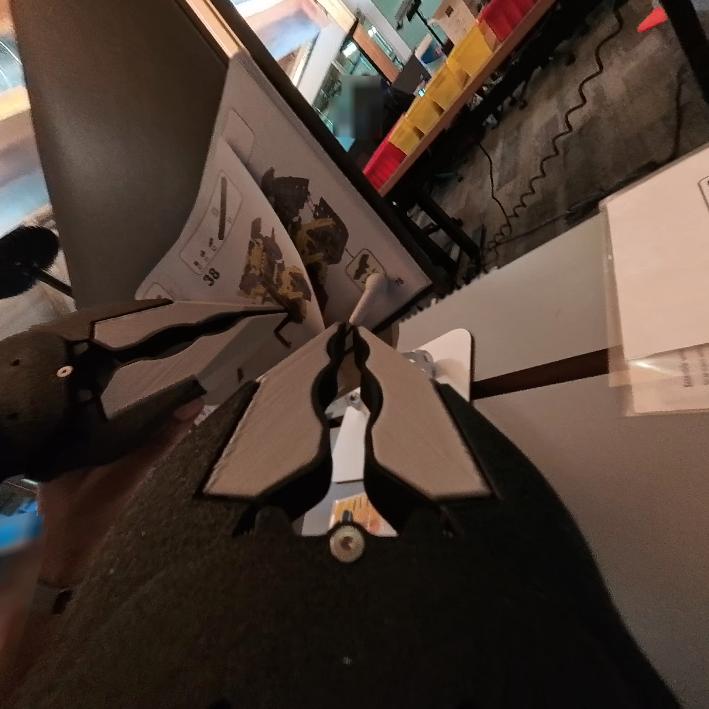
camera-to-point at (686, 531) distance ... 13.2 centimetres.
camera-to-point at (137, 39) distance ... 14.0 centimetres.
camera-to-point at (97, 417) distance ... 13.6 centimetres.
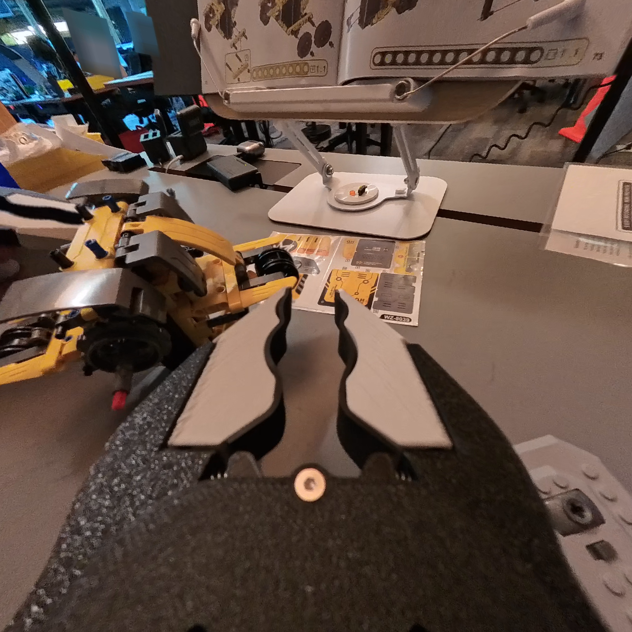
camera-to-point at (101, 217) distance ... 15.6 centimetres.
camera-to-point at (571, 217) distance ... 29.2 centimetres.
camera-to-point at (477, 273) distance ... 25.6 centimetres.
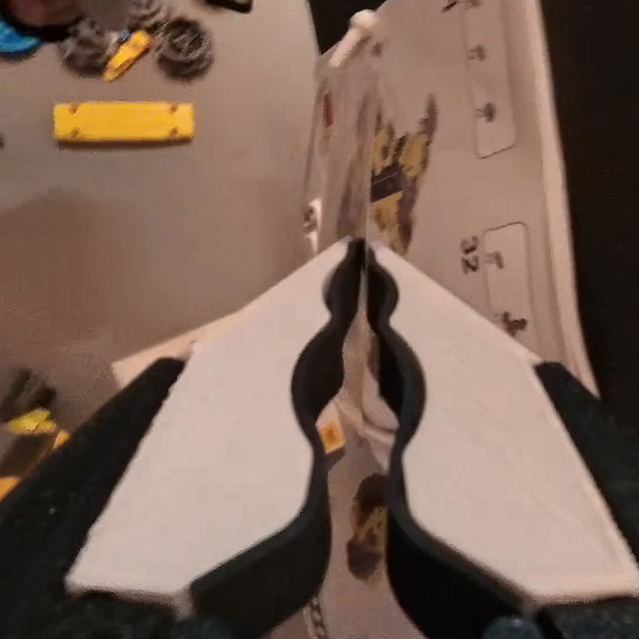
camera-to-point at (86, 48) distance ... 41.7 centimetres.
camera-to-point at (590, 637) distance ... 5.8 centimetres.
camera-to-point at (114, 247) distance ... 42.7 centimetres.
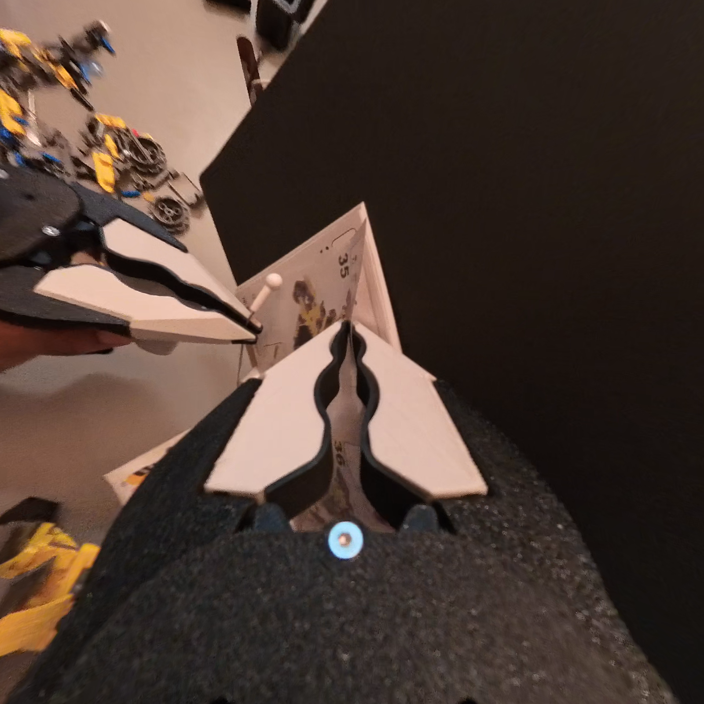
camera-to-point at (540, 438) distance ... 11.4 centimetres.
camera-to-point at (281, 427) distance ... 7.9 centimetres.
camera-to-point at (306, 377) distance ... 9.7 centimetres.
